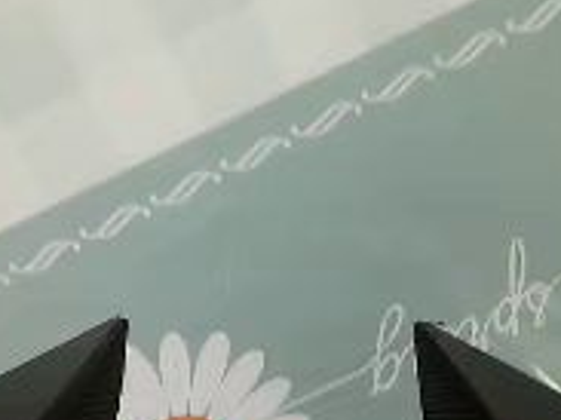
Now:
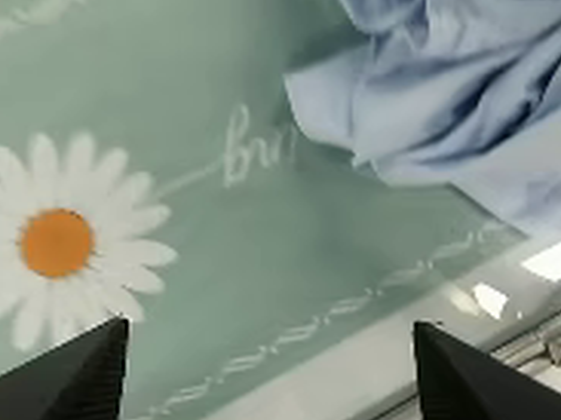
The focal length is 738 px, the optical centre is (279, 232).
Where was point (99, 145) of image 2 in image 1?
[235, 347]
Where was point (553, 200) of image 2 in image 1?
out of view
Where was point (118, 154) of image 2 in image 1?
[254, 356]
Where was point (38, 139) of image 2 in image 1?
[170, 338]
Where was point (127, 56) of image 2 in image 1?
[272, 251]
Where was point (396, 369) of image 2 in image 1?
out of view
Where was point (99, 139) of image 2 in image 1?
[235, 339]
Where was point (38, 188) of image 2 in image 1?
[166, 392]
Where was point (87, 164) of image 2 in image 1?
[220, 367]
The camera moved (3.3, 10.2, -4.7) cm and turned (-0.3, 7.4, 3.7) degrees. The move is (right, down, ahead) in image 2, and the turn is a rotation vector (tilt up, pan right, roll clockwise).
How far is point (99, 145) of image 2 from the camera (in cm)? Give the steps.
Match in image 1: (235, 347)
Lens distortion: small
Corrected for the turn = (235, 347) rotated by (0.3, -7.4, -3.7) degrees = (146, 351)
Shift in y = 351 - 145 = 206 px
Pixels from centre = 351 - 232 = 119 px
Depth = (focal length · move down - pixels from centre · move ahead) / shift = (738 · 10.2 - 119 · (-4.7)) / 206 = (7527.6 - (-559.3)) / 206 = 8086.9 / 206 = 39.3 cm
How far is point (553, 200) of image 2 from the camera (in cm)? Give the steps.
Match in image 1: out of view, so can't triangulate
Estimated depth ≈ 45.7 cm
